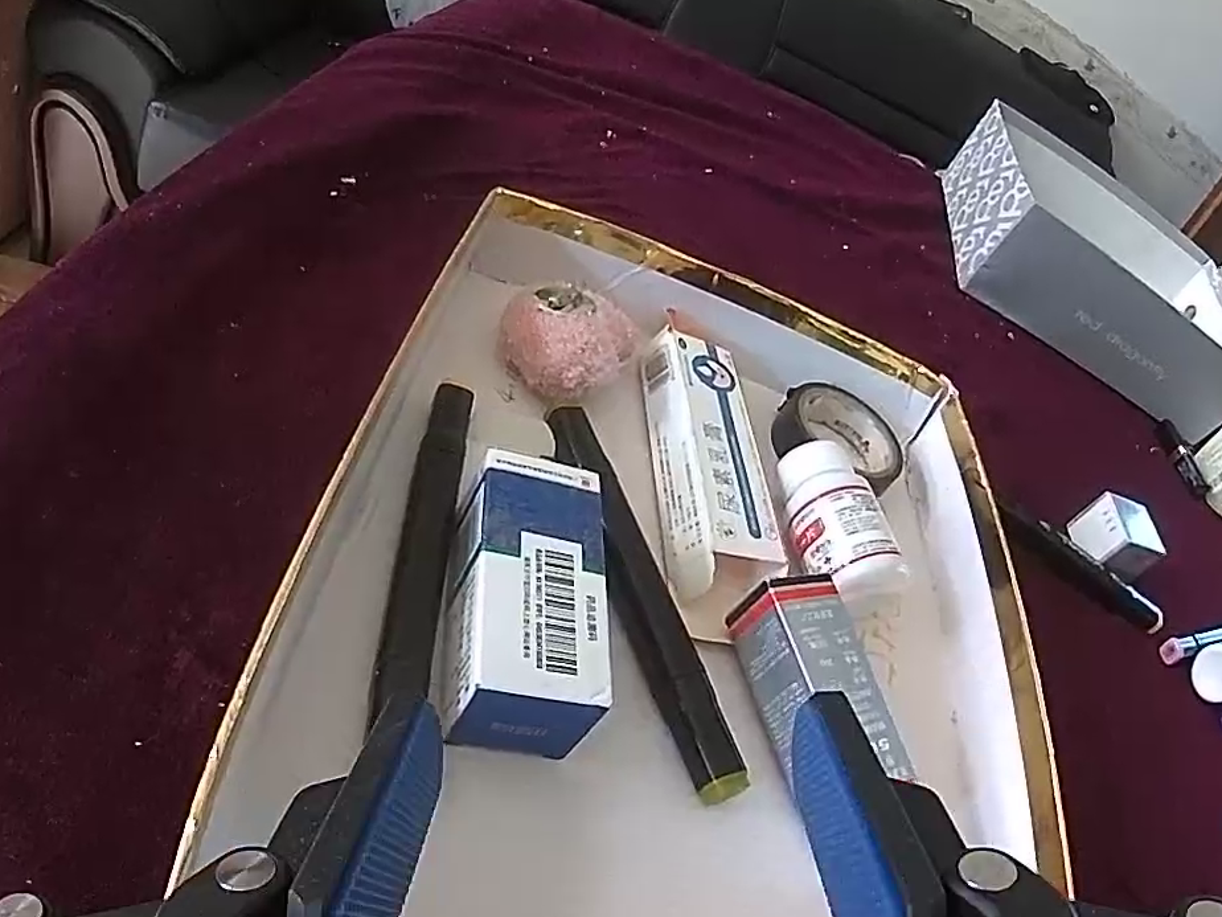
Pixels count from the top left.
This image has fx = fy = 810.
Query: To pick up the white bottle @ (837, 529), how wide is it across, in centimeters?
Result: Somewhere near 3.4 cm.
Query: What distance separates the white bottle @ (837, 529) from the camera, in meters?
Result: The white bottle @ (837, 529) sits about 0.271 m away.
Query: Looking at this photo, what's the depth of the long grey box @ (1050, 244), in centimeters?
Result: It's about 49.6 cm away.
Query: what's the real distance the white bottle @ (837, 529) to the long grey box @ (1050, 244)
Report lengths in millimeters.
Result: Roughly 381 mm in a straight line.
